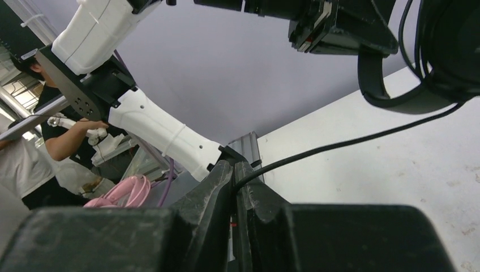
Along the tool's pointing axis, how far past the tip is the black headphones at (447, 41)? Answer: 1.4 inches.
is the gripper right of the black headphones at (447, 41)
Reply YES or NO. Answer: NO.
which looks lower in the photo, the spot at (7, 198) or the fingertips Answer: The spot at (7, 198).
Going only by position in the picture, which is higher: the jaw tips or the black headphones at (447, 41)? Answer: The black headphones at (447, 41).
